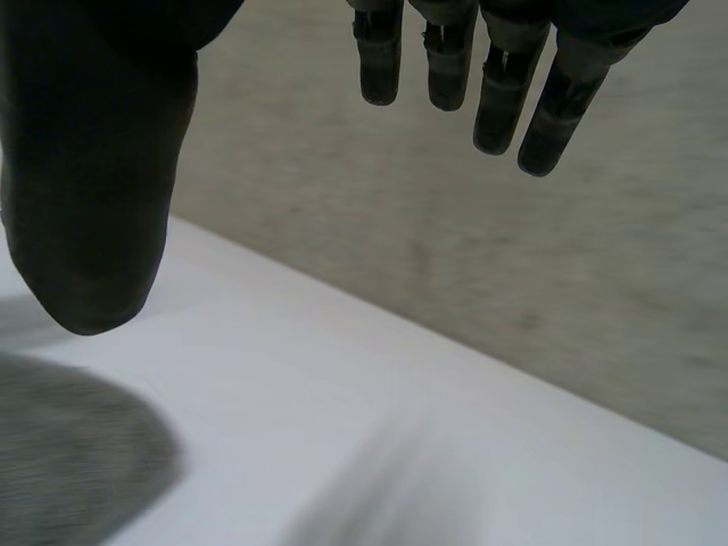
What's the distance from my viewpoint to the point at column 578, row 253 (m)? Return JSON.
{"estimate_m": 0.598}
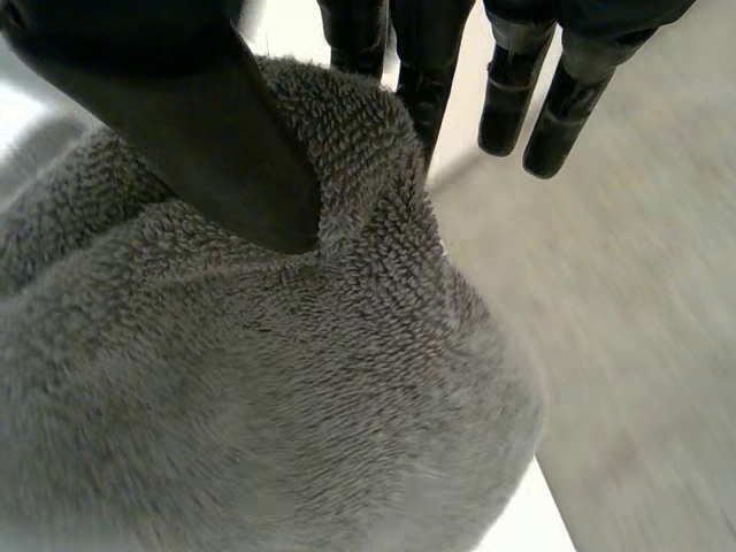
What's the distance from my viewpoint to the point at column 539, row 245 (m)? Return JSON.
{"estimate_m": 0.761}
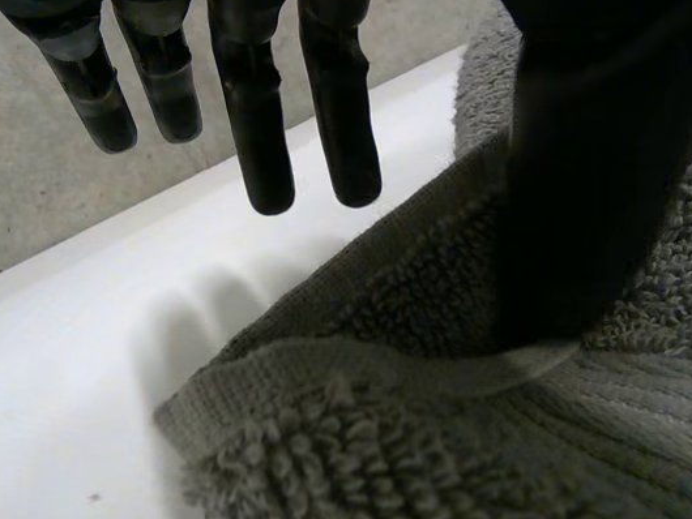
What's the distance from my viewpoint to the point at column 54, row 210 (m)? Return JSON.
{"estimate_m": 0.503}
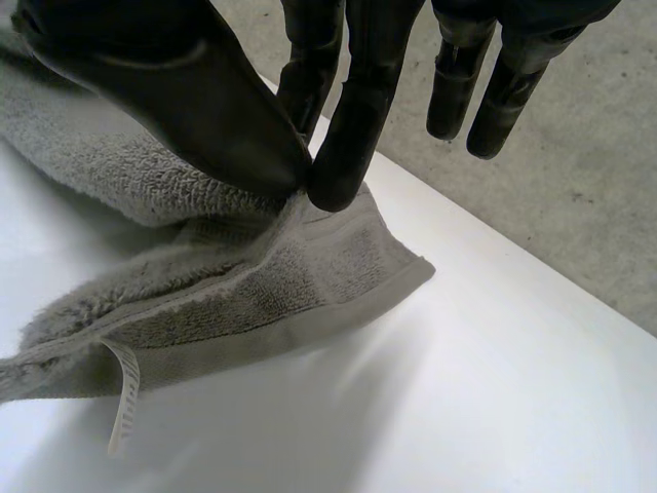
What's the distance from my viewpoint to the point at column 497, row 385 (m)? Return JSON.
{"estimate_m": 0.399}
